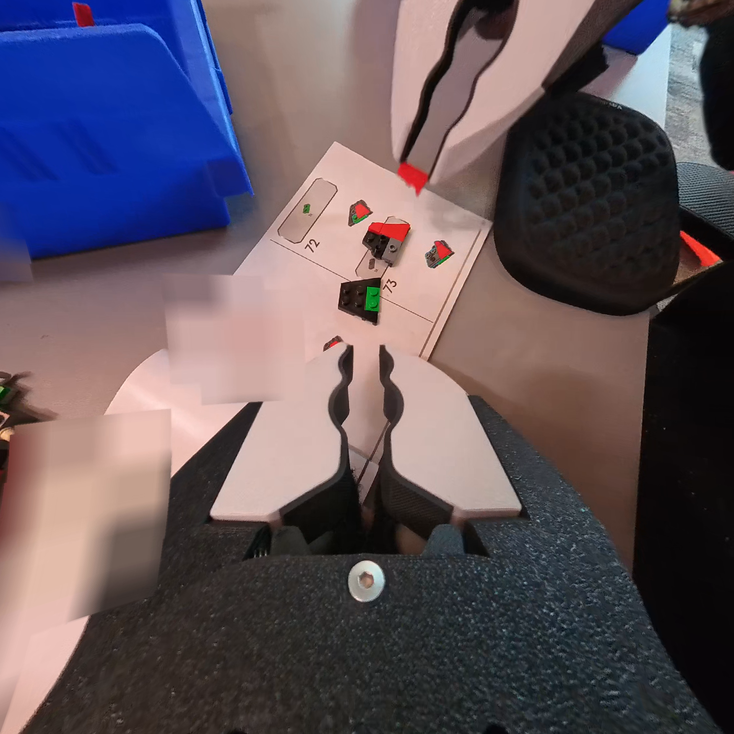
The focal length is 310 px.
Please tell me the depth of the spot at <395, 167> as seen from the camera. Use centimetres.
Somewhere near 22.2 centimetres.
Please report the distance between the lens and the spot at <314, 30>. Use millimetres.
Estimated at 253 millimetres.
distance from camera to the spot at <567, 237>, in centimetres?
About 19.9 centimetres from the camera.
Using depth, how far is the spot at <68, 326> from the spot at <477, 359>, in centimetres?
Around 23.1 centimetres.
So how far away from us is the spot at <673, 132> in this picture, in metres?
About 1.419 metres.
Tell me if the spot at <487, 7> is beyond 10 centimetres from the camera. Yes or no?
yes
